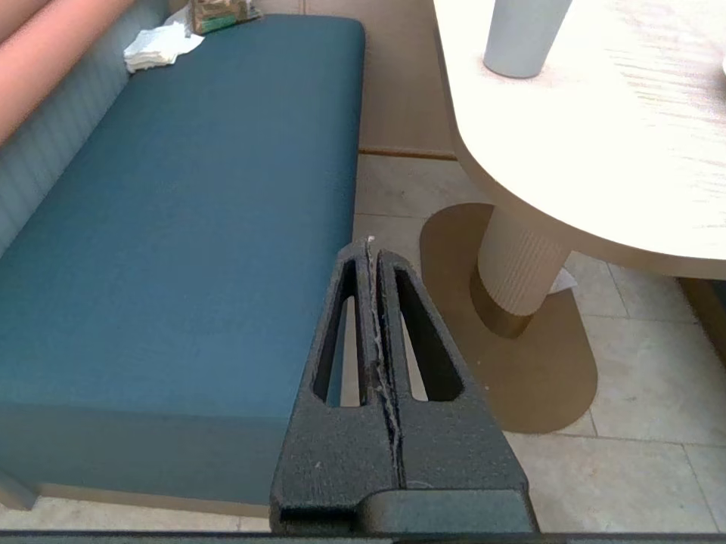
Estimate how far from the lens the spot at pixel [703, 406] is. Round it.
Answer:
47 in
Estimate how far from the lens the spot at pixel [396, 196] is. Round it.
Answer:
63 in
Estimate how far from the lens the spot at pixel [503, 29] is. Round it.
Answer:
19 in
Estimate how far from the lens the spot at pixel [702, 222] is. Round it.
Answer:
15 in
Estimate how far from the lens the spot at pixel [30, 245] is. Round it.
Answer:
27 in
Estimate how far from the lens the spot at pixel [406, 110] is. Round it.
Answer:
65 in
